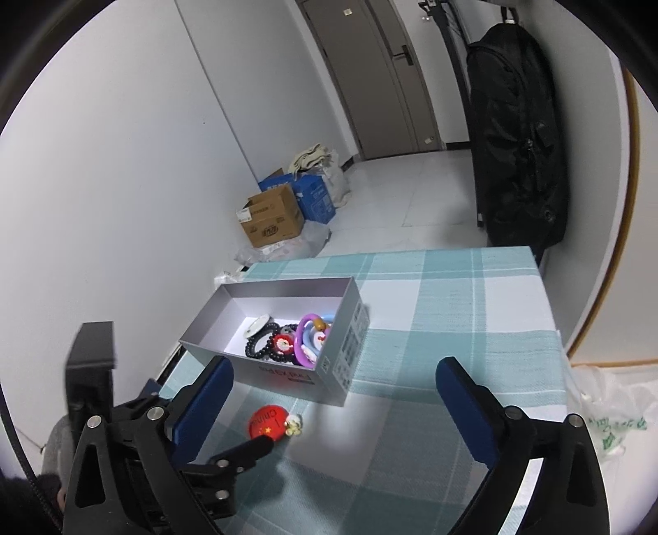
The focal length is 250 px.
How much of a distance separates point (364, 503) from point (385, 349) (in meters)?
0.136

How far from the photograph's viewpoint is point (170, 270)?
2.939 ft

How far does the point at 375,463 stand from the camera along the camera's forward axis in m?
0.147

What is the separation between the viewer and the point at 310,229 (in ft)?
4.005

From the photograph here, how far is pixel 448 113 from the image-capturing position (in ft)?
5.469

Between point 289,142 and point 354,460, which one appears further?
point 289,142

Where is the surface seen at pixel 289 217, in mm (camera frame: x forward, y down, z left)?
(1107, -307, 209)

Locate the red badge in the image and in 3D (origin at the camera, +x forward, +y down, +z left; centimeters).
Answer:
(267, 420), at (19.5, 11.8, 5.9)

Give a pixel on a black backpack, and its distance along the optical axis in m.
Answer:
(518, 144), 0.260 m

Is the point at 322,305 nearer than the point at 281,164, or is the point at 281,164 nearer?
the point at 322,305

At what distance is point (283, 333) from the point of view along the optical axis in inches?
10.15

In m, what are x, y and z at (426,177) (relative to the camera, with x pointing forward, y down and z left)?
(1.544, -0.735, -0.618)

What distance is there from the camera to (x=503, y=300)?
0.685 ft

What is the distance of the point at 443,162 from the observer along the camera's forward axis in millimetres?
1694

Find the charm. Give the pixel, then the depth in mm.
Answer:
[294, 424], 184 mm

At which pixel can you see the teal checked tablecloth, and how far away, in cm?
(452, 309), 22.8 cm

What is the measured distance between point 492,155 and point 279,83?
5.676 feet

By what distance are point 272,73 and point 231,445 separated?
6.483 feet

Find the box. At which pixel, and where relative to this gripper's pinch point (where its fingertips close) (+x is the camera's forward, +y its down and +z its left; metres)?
(341, 358), offset (0.064, 0.020, -0.004)

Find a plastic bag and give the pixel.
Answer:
(609, 412)

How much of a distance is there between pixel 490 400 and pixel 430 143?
2445mm

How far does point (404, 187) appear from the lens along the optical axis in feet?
5.039
